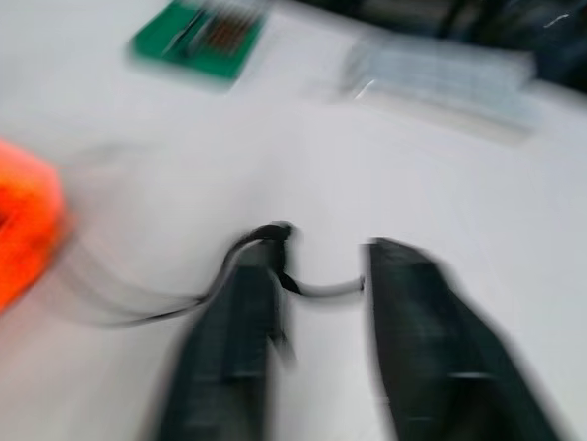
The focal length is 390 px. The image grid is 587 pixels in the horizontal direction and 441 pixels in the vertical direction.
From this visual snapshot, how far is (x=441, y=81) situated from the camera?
459 mm

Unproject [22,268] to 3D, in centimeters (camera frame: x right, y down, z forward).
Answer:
(-13.7, 2.4, 19.3)

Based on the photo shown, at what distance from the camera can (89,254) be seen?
22.1 centimetres

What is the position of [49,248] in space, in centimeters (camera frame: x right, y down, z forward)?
(-13.9, 1.6, 21.7)

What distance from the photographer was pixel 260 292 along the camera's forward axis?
73 millimetres

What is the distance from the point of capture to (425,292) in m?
0.073

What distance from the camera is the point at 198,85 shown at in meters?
0.377

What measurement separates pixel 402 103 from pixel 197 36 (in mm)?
233

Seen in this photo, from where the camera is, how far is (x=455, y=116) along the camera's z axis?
0.439m

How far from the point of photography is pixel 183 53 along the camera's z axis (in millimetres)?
380

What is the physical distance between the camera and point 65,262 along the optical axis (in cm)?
21.4

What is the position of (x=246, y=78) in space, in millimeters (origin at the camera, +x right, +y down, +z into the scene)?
(-49, -149, 409)

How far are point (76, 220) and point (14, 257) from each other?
53mm

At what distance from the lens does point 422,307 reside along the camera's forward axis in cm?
7.0
